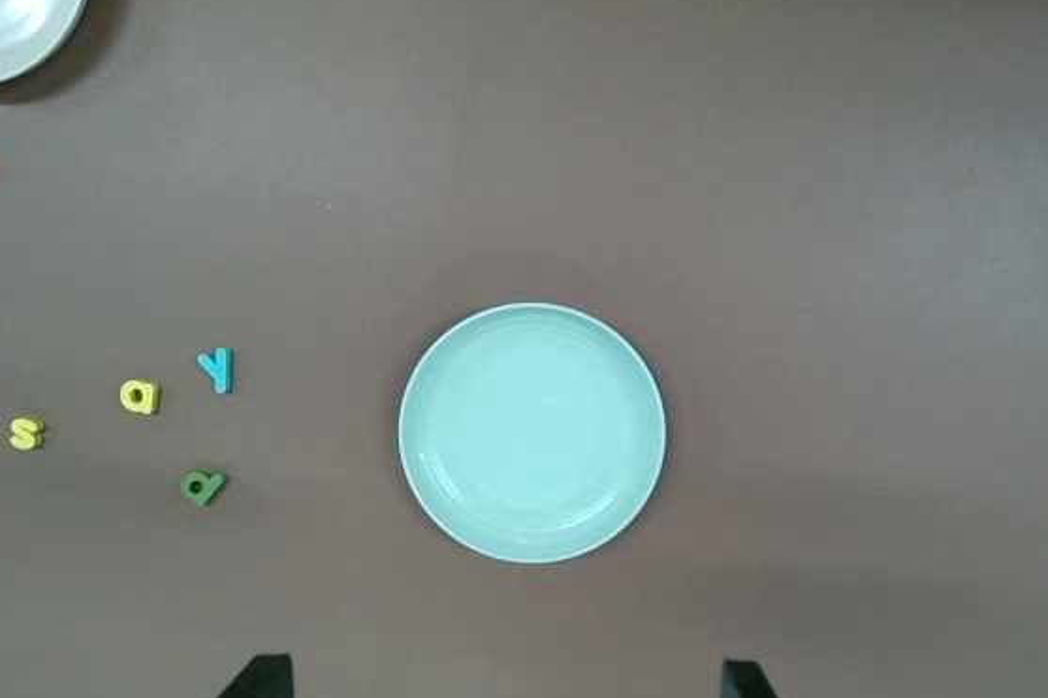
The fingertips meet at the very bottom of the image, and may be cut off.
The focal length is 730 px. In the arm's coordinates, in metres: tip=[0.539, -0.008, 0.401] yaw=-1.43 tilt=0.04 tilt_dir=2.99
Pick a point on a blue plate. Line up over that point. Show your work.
Blue plate: at (533, 418)
Spot straight below the gripper: (548, 407)
Error right in the picture ≈ -0.011 m
Error up in the picture ≈ -0.009 m
Picture right, in the arm's axes = (cos(yaw), sin(yaw)) = (cos(-1.43), sin(-1.43)) = (0.140, -0.990)
Picture up, in the arm's axes = (-sin(yaw), cos(yaw)) = (0.990, 0.140)
Move = error right * picture right + error up * picture up = -0.011 * (0.140, -0.990) + (-0.009) * (0.990, 0.140) = (-0.010, 0.010) m
Target = tip + move = (0.539, -0.008) + (-0.010, 0.010) = (0.529, 0.002) m
Distance to move = sqrt((-0.010)^2 + 0.010^2) = 0.014 m
Lined up to begin with (within 0.02 m)? 0.014 < 0.02, so yes
